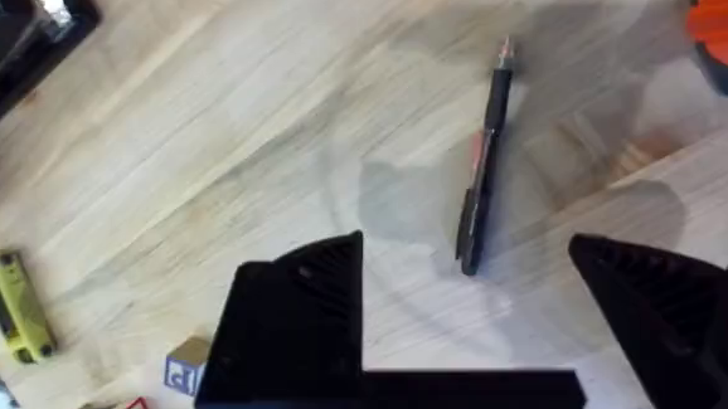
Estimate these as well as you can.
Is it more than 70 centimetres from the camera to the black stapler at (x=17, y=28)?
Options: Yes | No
No
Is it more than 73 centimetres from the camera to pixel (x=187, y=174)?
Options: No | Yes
No
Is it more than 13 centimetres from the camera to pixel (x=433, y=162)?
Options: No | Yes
Yes
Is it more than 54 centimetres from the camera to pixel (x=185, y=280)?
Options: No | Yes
No
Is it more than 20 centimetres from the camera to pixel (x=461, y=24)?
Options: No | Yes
Yes
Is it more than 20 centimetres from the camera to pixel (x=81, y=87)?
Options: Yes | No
Yes
